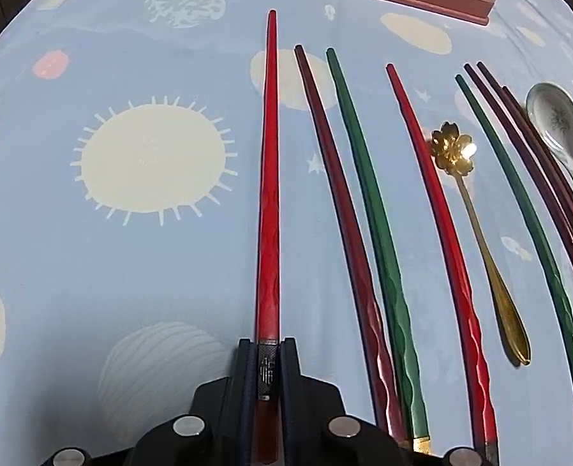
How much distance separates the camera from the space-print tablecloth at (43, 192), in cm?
Roughly 13.6 cm
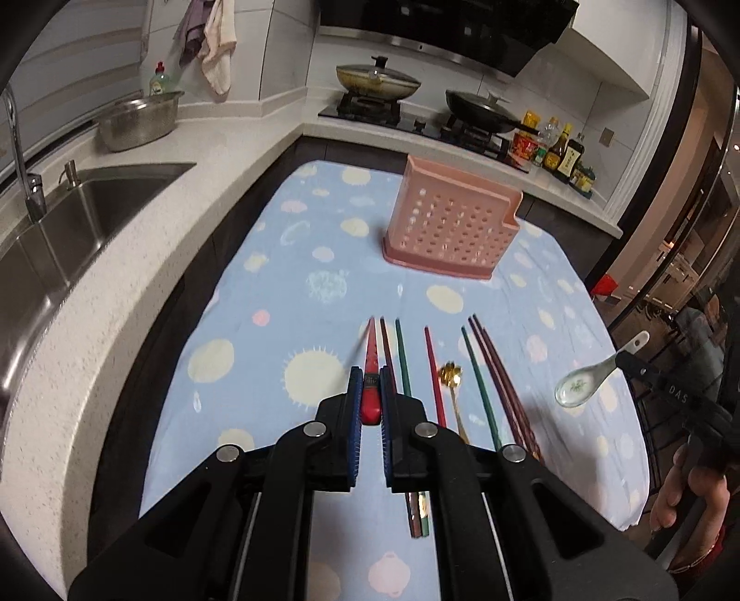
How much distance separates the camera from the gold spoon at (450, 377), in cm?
Roughly 28.6 cm
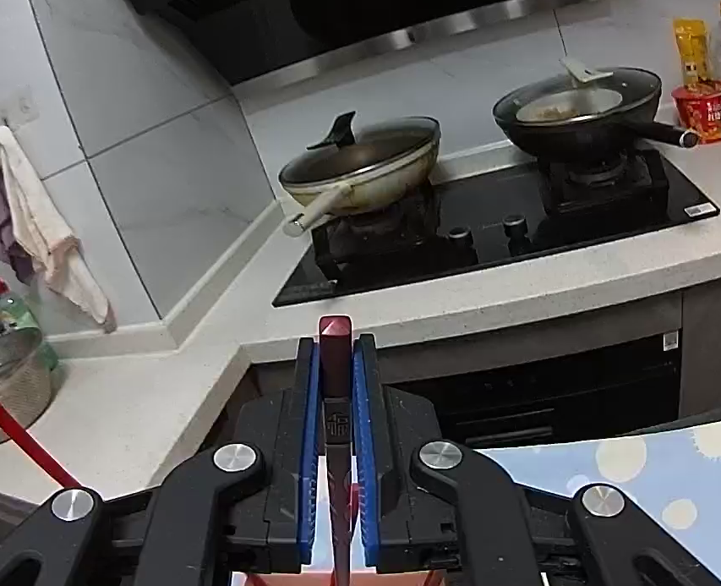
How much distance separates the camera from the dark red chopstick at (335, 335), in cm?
Roughly 11.3 cm
